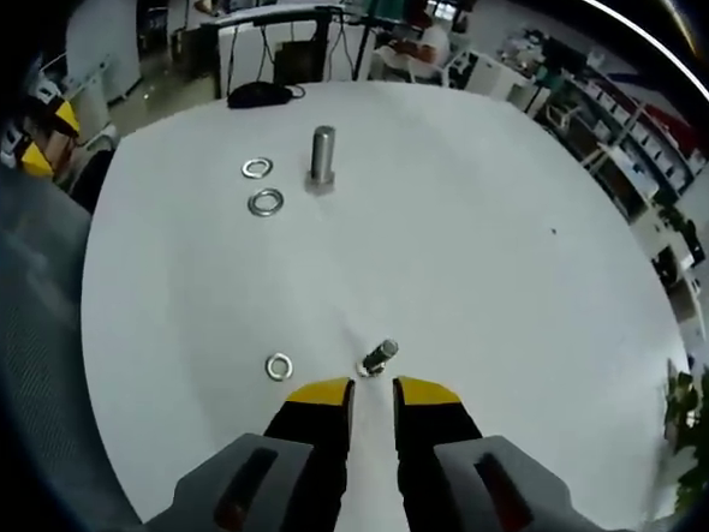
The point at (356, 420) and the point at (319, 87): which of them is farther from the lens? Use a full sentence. Out of the point at (356, 420) and the point at (319, 87), the one further from the camera is the point at (319, 87).
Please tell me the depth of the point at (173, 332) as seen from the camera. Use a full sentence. The camera sees the point at (173, 332) at a depth of 6.1 in.
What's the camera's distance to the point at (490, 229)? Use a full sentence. The camera is separated from the point at (490, 229) by 10.4 in.
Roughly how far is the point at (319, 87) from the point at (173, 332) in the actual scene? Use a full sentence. The point at (319, 87) and the point at (173, 332) sit about 19.2 in from each other.
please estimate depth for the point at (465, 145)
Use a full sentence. The range from the camera to the point at (465, 145) is 14.5 in.
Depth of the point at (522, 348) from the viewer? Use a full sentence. Relative to the camera, the point at (522, 348) sits at a depth of 7.5 in.
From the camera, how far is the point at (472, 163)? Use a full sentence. The point at (472, 163) has a depth from the camera of 13.4 in.
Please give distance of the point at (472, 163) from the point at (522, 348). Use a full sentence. A straight line from the point at (472, 163) to the point at (522, 348) would be 11.0 in long.
